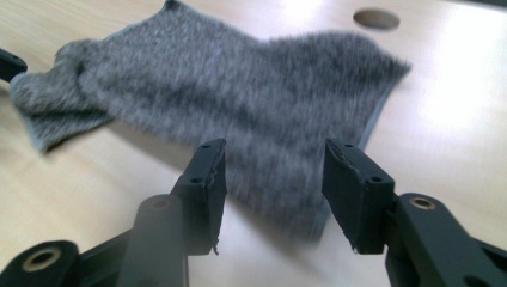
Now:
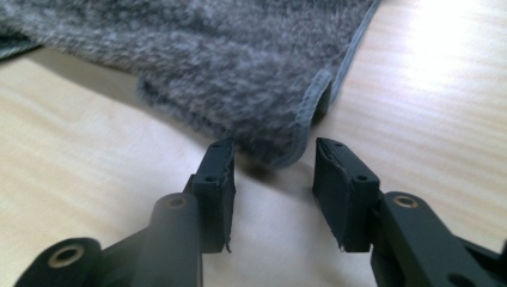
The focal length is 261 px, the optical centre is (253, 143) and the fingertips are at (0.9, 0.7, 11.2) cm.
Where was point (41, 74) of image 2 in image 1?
[117, 143]
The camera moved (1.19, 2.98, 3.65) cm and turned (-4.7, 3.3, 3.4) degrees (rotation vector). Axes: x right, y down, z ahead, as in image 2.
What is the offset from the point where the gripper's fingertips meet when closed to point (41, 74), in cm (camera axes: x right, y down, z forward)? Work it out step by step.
In image 1: (117, 143)
Lens distortion: small
Corrected for the turn = (117, 143) rotated by (4.7, -3.3, -3.4) degrees = (97, 130)
Parallax in x = 97 − 41 = 56 px
Pixels from centre = 97 − 253 = -156 px
Depth = (focal length × move right − pixels from centre × move ahead) / parallax = (261 × 1.19 − (-156) × 3.65) / 56 = (310.59 − (-569.4)) / 56 = 879.99 / 56 = 15.7 cm
Right of the camera ≈ -12.9 cm
Down from the camera ≈ -4.2 cm
Offset = (right, down, depth) − fingertips = (-12.9, -4.2, 15.7) − (0.9, 0.7, 11.2) = (-13.8, -4.9, 4.5) cm
Is that point where the fingertips would close? no
